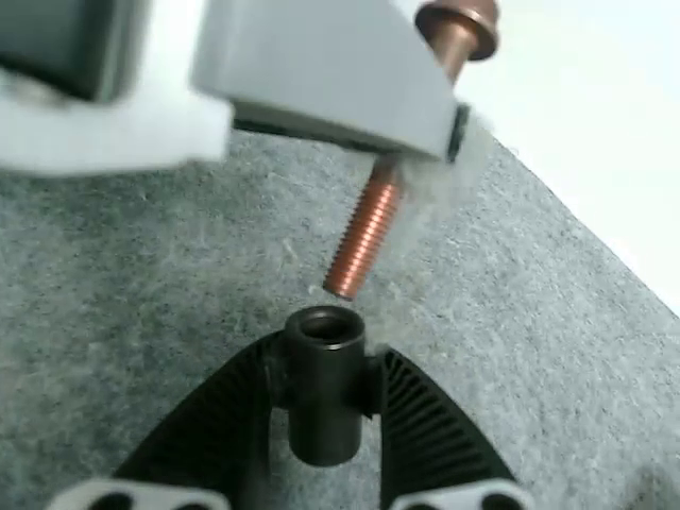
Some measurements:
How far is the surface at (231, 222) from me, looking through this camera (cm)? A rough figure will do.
25
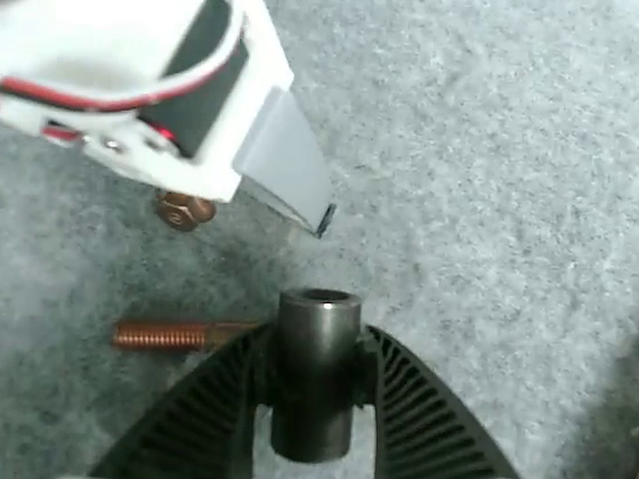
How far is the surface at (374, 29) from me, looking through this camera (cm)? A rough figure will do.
26
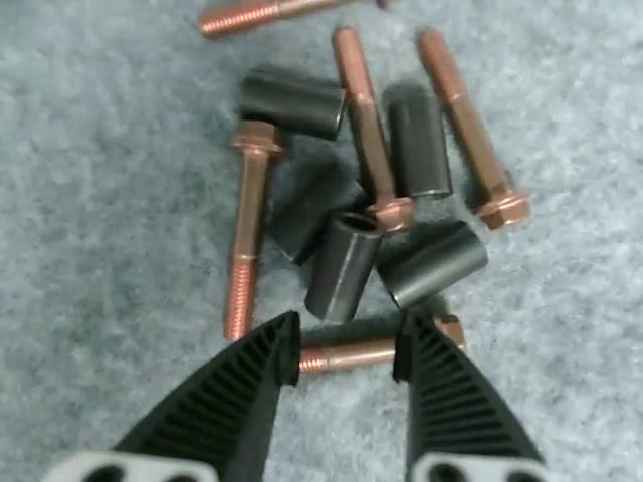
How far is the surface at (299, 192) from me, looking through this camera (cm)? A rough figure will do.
16
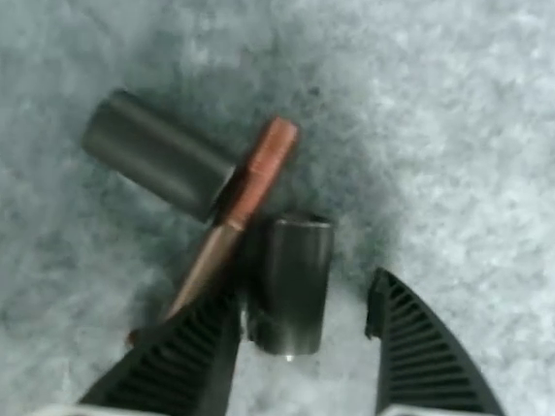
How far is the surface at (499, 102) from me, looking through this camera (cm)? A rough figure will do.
12
